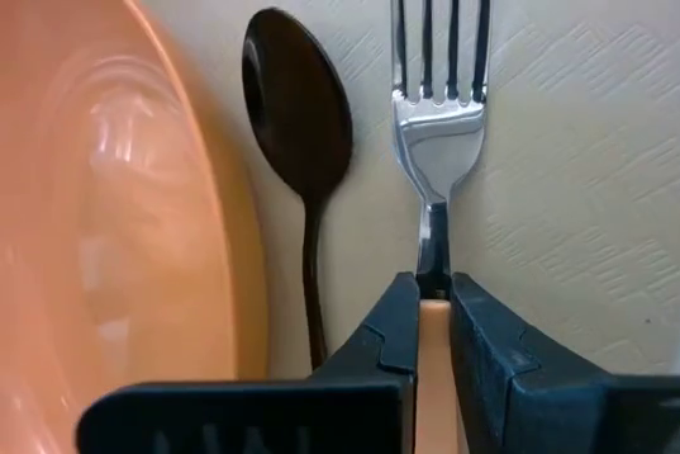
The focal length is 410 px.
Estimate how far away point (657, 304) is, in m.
0.087
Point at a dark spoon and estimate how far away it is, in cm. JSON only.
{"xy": [299, 116], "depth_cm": 11.7}
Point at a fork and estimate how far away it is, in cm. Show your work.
Pixel: (437, 127)
Edge pixels: (395, 149), (480, 149)
Size in pixels = 480 − 395 = 85 px
True size ≈ 2.1 cm
Distance = focal length × true size ÷ size in pixels = 410 × 2.1 ÷ 85 = 10.1 cm
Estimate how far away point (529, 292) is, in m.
0.099
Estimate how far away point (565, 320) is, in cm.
9.5
